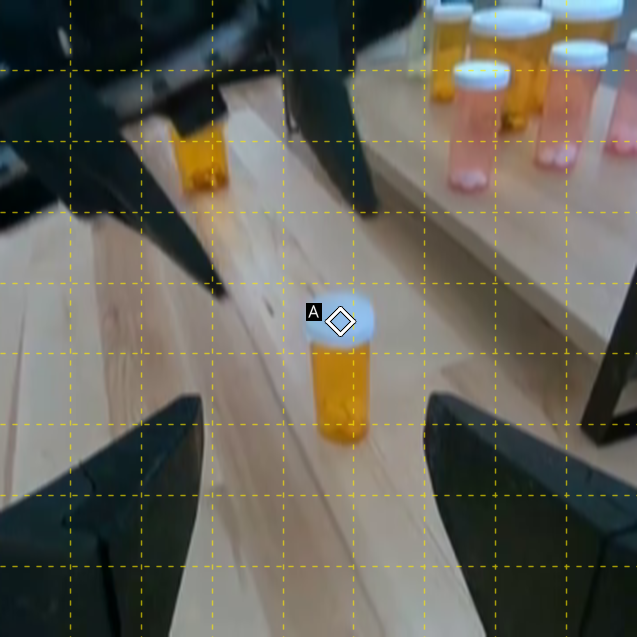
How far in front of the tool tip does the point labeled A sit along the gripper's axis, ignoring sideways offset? 10.5 centimetres
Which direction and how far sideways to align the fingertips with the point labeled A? right 1.7 centimetres
